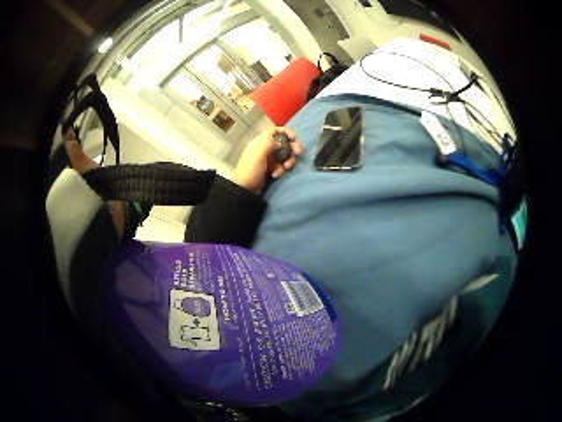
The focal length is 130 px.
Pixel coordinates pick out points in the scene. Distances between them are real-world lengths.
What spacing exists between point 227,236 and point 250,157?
0.136 m

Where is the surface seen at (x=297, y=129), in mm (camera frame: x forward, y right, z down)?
(312, 32, -190)

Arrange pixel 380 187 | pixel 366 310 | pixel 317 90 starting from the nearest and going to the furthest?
pixel 366 310 < pixel 380 187 < pixel 317 90

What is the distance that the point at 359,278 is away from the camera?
4.38 inches

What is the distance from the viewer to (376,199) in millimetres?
129

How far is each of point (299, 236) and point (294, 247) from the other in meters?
0.016

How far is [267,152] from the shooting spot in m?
0.221

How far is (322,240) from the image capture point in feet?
0.509

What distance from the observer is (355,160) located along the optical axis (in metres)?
0.169

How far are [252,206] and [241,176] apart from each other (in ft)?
0.189

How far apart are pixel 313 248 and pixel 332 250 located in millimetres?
24

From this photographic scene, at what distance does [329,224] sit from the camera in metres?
0.158

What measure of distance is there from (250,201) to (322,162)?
13.0 cm

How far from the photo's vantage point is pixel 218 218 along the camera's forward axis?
17.6 cm

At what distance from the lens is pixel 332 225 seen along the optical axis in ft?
0.507

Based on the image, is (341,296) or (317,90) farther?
(317,90)

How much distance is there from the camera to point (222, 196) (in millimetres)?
178

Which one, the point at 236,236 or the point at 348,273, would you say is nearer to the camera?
the point at 348,273

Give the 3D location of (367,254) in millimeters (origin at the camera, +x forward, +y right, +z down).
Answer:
(116, 84, 52)

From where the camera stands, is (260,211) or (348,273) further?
(260,211)

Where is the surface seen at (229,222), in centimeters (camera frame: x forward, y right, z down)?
(18.4, -8.2, 2.8)

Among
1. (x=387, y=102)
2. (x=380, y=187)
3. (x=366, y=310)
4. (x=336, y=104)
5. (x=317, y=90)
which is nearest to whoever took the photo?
(x=366, y=310)
